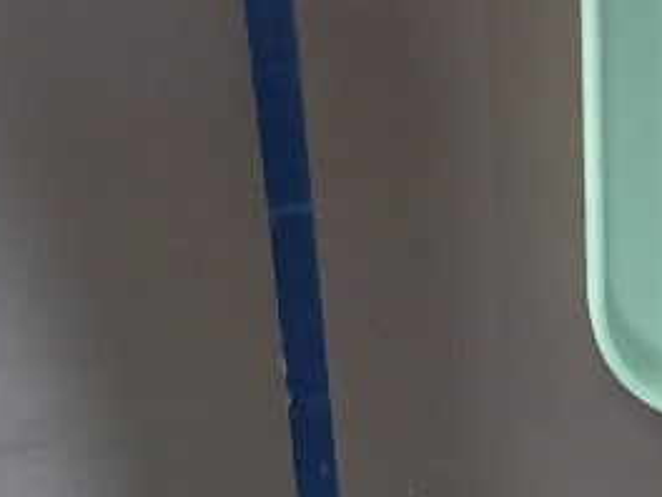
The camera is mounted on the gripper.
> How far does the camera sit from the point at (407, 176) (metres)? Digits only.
0.254
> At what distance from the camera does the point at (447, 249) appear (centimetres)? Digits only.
25.9
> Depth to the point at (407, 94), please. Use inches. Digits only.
9.8
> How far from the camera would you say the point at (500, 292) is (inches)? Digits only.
10.3
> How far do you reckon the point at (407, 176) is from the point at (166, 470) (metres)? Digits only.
0.088
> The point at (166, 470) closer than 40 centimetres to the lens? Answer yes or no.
Yes
